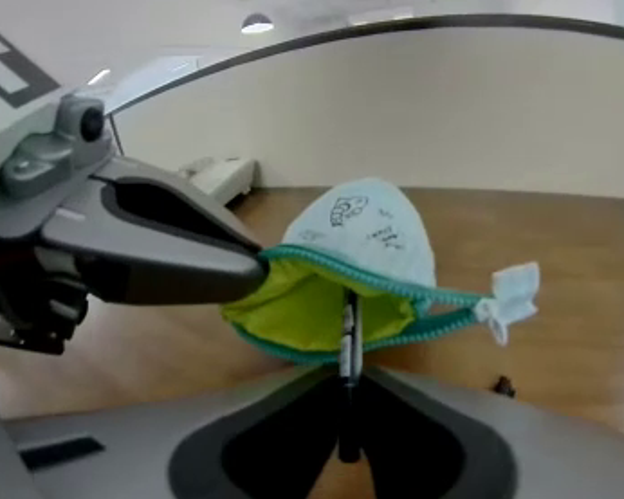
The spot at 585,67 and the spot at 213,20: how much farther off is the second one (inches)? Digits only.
135.6
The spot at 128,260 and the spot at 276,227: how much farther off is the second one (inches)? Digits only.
11.8
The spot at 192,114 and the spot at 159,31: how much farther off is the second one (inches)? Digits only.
105.1
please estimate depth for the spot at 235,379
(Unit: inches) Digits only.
7.6
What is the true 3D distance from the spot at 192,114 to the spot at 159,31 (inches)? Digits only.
178.3
